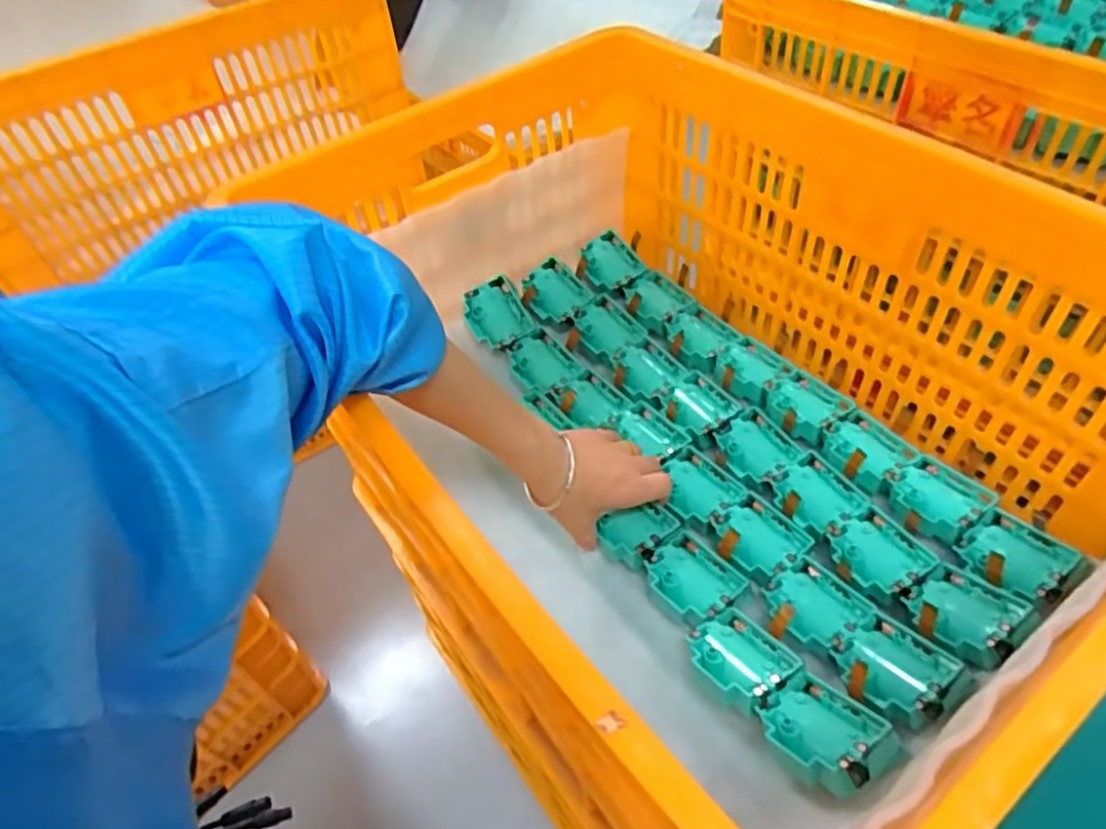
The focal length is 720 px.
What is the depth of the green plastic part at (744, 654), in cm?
56.4
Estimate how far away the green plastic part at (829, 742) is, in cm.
50.4
